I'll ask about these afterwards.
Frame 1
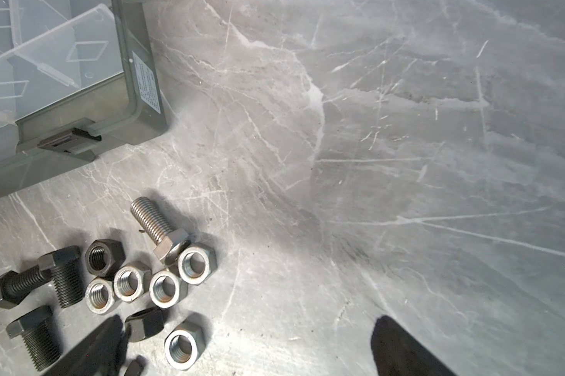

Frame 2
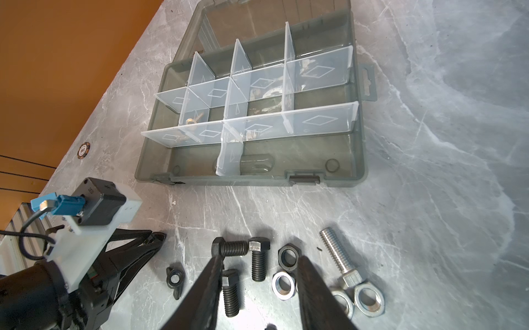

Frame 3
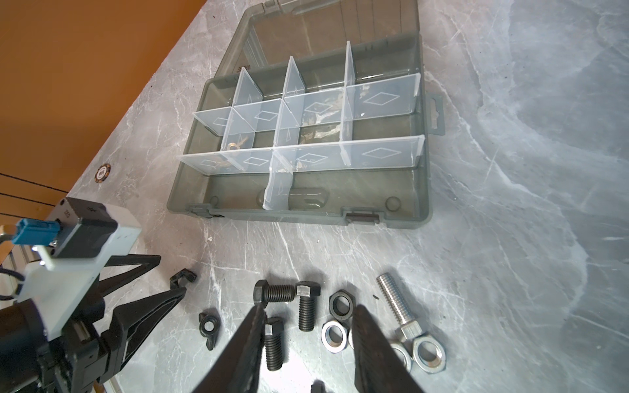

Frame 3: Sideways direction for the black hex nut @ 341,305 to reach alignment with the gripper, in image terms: left.
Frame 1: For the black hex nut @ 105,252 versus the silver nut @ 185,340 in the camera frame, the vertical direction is up.
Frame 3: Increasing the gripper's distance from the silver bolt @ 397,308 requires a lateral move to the left.
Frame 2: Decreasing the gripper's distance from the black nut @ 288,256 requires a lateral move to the right.
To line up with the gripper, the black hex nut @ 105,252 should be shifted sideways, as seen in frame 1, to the right.
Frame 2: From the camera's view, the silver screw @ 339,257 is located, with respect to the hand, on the right.
